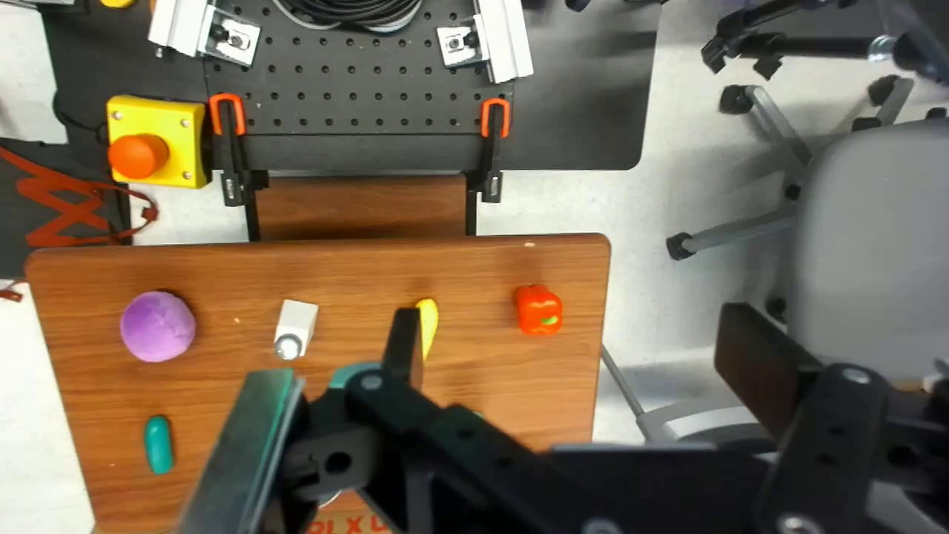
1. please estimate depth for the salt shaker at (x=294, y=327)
518 mm
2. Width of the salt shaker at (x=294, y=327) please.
35 mm
